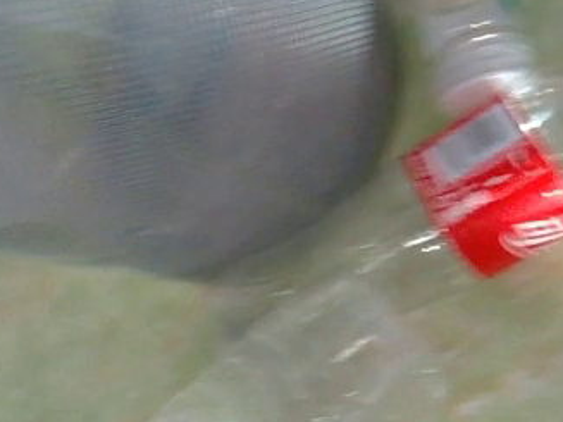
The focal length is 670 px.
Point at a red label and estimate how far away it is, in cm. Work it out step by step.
Position in the image: (489, 186)
Endpoints: (454, 123), (533, 252)
Span in the image = sqrt((533 - 454)^2 + (252 - 123)^2) = 151 px
Real span ≈ 5.6 cm
Distance = focal length * real span / span in the image = 670 * 5.6 / 151 = 24.8 cm
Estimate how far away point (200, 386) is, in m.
0.368
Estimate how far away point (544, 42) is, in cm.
30.3
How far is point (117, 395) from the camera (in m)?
0.407
